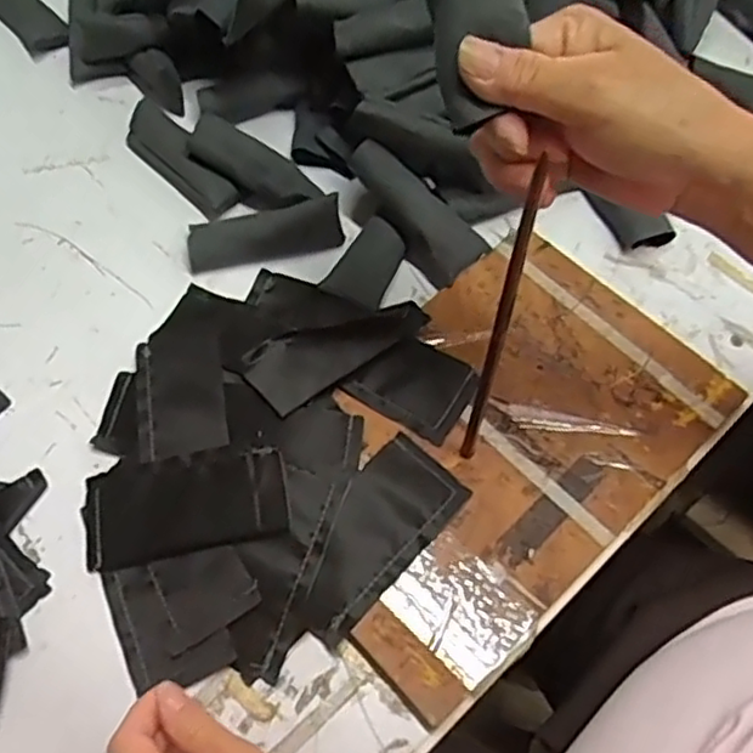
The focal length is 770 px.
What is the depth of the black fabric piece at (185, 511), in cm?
43.0
